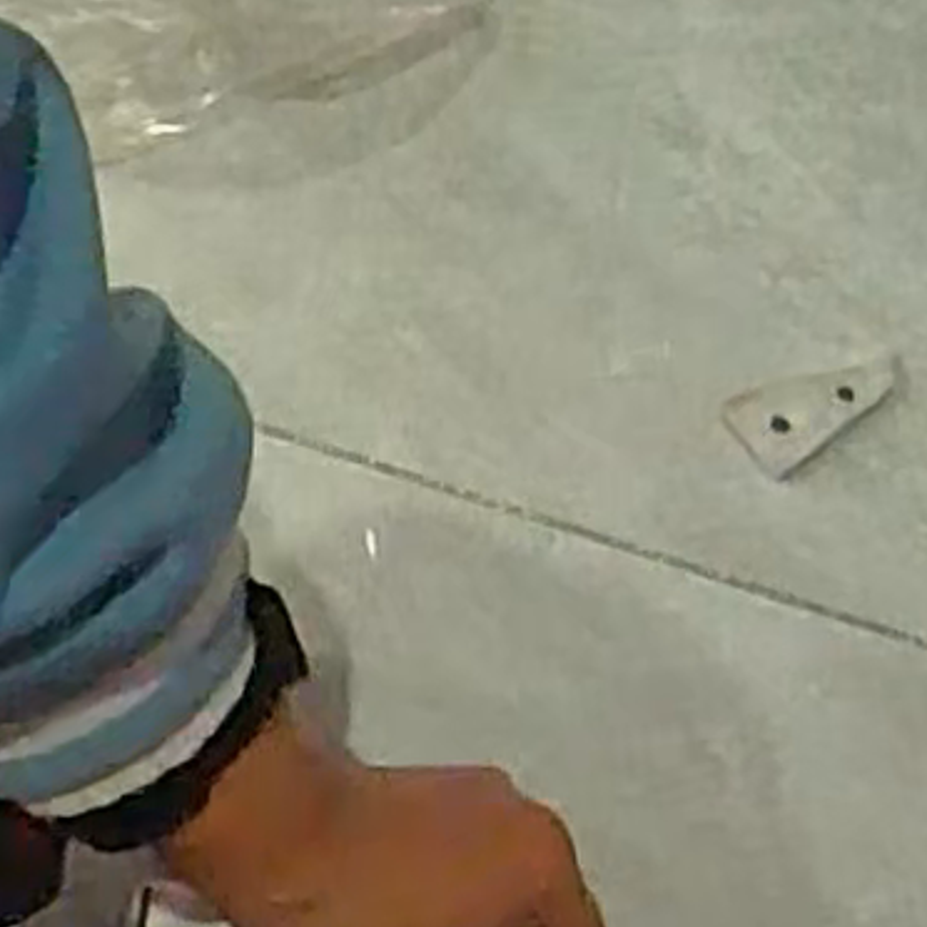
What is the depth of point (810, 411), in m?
0.507
